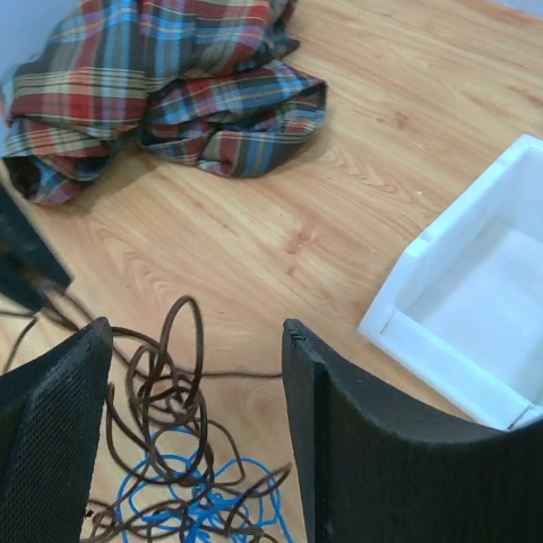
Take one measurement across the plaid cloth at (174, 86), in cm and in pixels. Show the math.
Real size ≈ 28.2 cm
Opposite edges: (2, 111), (296, 70)
Size in the image = √((296 - 2)² + (111 - 70)²) = 297 px
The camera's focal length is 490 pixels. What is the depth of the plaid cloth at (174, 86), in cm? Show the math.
Distance = focal length · real size / size in the image = 490 · 28.2 / 297 = 46.5 cm
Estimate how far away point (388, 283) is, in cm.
31.5
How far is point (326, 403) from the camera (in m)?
0.090
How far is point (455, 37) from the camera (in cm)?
55.0
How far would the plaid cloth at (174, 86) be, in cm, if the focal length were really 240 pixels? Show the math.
Distance = focal length · real size / size in the image = 240 · 28.2 / 297 = 22.8 cm
